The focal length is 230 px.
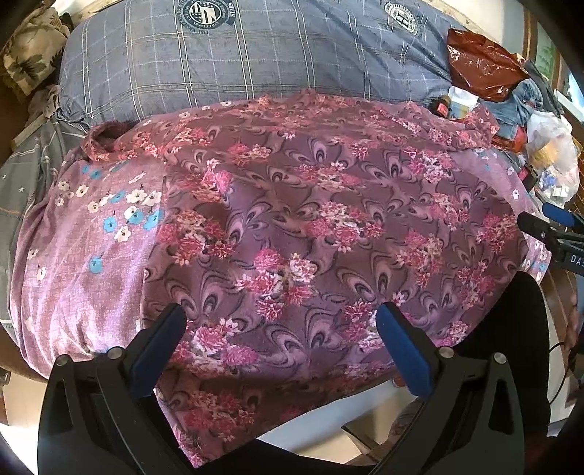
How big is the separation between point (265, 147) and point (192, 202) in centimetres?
11.0

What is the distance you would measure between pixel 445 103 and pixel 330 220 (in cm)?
63.0

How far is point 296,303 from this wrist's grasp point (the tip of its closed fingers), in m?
0.037

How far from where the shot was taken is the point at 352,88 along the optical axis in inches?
16.90

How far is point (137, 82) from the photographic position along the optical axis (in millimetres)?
307

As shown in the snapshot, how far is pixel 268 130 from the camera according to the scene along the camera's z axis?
0.863 ft

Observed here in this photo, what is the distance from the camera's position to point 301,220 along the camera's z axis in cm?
18.8

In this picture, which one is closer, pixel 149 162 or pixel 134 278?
pixel 134 278

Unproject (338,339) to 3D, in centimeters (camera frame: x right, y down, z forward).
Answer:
(4.2, 7.7, 15.8)

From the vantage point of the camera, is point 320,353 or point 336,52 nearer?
point 320,353

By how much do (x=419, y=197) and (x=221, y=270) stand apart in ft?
0.710

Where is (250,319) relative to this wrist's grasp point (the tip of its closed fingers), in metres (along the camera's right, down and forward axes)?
(-0.026, 0.025, 0.028)

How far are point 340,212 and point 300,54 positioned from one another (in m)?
0.418

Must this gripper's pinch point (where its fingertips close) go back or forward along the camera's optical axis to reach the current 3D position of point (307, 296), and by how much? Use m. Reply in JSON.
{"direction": "forward", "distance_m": 0.034}

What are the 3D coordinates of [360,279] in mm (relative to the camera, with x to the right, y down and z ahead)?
(59, 30, 166)

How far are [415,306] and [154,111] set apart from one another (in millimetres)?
552

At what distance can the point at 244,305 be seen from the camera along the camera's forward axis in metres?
0.161

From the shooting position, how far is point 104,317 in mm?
138

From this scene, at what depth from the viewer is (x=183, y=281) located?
0.162 m

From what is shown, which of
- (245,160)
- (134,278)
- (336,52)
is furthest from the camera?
(336,52)

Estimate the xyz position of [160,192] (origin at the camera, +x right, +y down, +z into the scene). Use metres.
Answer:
(-0.131, -0.051, 0.207)

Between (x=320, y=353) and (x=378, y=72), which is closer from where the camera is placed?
(x=320, y=353)

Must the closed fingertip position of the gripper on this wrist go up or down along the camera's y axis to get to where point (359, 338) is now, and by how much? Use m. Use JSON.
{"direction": "down", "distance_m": 0.043}

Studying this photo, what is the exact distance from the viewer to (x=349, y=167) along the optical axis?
0.232 m

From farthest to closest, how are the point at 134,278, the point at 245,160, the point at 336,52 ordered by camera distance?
the point at 336,52, the point at 245,160, the point at 134,278

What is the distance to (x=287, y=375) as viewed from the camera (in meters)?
0.159

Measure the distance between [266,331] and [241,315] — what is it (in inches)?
0.87
